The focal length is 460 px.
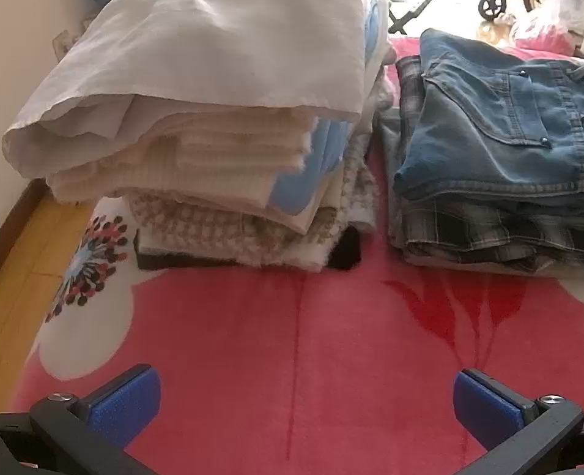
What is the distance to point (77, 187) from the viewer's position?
0.267 metres

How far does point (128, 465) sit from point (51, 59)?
143.3 centimetres

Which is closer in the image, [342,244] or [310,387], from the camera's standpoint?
[310,387]

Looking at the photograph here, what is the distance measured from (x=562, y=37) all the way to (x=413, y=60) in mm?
1494

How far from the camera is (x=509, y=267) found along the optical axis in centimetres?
35.1

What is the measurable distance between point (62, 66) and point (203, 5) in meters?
0.100

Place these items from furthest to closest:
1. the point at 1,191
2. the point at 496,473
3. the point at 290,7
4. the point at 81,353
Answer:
the point at 1,191 → the point at 81,353 → the point at 290,7 → the point at 496,473

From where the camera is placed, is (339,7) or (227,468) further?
(227,468)

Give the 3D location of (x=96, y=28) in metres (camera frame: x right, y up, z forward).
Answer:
(-0.135, 0.146, 0.274)

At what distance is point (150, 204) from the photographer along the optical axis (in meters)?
0.369

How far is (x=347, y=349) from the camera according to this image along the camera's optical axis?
336 millimetres

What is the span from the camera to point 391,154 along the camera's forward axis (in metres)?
0.448

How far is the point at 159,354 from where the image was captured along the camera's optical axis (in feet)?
1.129

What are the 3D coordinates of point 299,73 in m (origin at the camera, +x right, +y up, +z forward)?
(0.004, 0.086, 0.229)

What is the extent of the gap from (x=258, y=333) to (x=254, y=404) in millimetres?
59

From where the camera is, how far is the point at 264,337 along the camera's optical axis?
34.8 centimetres

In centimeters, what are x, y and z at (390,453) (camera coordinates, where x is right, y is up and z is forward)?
(6.6, -14.6, 28.1)

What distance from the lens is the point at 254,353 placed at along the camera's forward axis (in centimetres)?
33.9

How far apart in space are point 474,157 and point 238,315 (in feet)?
0.741

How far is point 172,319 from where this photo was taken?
36.4 cm

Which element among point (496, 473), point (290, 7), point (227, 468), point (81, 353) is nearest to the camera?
point (496, 473)

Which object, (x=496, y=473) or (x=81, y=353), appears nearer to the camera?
(x=496, y=473)

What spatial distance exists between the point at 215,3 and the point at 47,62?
1.222m
